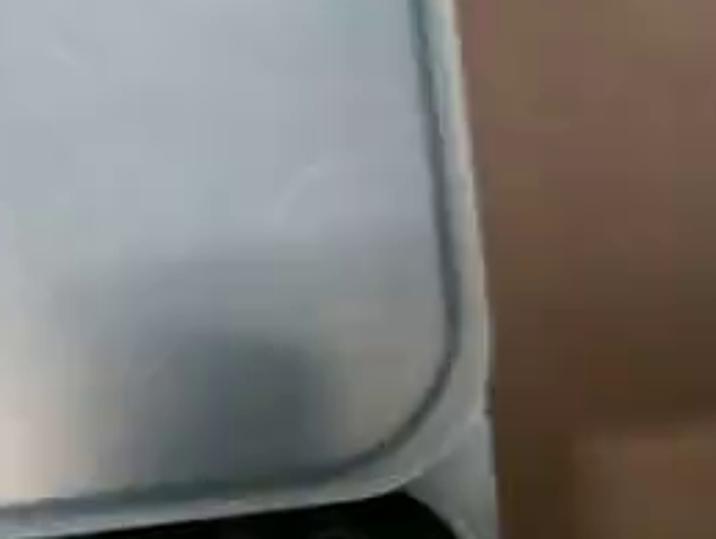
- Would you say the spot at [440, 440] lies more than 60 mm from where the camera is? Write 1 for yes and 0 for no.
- 1
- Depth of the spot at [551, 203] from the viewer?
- Estimated at 179 mm.
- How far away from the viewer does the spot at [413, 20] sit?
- Roughly 138 mm.
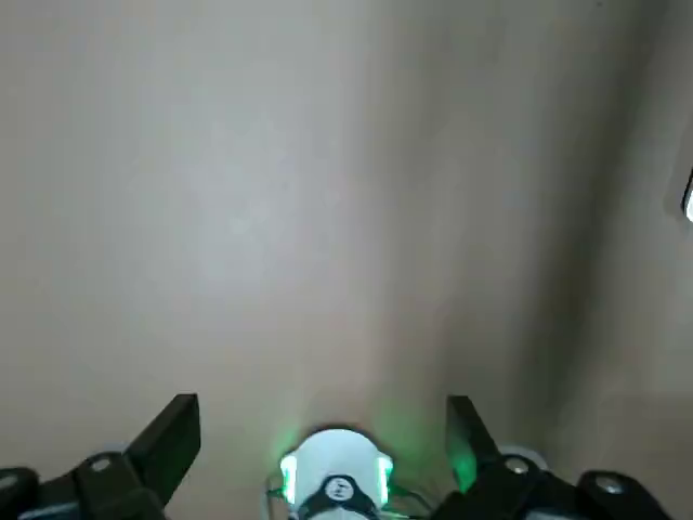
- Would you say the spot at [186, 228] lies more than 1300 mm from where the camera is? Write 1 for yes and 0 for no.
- 0
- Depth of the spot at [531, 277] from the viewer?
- Estimated at 622 mm.
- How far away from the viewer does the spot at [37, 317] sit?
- Roughly 610 mm.
